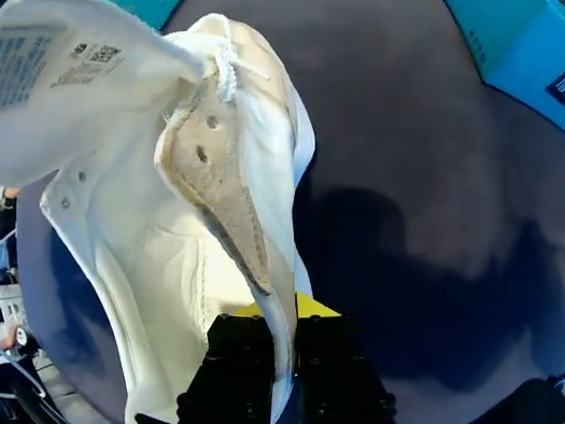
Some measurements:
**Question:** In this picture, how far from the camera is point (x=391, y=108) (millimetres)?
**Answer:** 154 mm.

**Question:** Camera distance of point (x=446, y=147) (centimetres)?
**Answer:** 14.3 cm.

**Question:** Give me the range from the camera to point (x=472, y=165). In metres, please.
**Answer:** 0.137 m.

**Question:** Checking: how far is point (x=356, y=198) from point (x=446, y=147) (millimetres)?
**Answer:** 91 mm.

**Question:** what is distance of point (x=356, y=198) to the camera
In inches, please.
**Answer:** 6.1 in.

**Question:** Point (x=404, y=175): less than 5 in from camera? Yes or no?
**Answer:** No.

